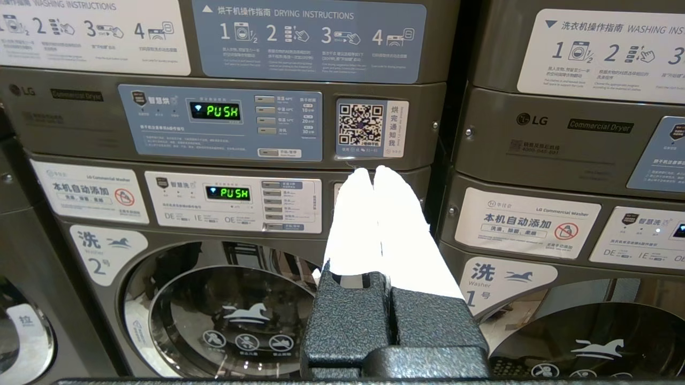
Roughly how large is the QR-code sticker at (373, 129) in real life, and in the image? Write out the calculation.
Real size: about 9.9 cm
Opposite edges: (336, 128), (405, 131)
Size in pixels = sqrt((405 - 336)^2 + (131 - 128)^2) = 69 px
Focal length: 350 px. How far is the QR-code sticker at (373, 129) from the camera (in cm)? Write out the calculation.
Distance = focal length * real size / size in pixels = 350 * 9.9 / 69 = 50.2 cm
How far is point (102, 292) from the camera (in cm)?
70.1
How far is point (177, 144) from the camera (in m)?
0.510
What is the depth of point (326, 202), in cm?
55.7
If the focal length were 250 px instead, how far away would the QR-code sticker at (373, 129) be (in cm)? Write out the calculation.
Distance = focal length * real size / size in pixels = 250 * 9.9 / 69 = 35.9 cm
